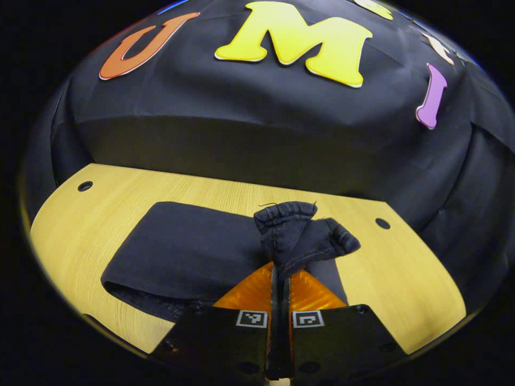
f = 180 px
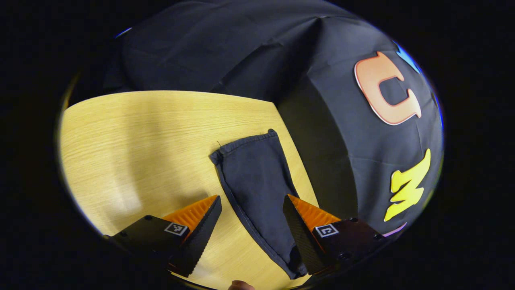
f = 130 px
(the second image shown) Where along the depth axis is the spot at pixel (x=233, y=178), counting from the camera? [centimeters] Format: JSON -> {"answer_cm": 18.8}
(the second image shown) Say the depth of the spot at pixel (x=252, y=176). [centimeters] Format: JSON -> {"answer_cm": 22.1}
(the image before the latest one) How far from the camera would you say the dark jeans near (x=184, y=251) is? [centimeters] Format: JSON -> {"answer_cm": 20.6}
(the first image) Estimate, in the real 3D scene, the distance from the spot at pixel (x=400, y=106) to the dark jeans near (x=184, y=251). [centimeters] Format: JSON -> {"answer_cm": 61.2}
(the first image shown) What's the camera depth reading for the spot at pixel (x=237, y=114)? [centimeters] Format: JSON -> {"answer_cm": 33.2}
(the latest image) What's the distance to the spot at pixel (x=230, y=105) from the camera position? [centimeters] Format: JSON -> {"answer_cm": 27.1}
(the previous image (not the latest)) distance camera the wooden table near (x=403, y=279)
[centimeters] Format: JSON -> {"answer_cm": 22.5}
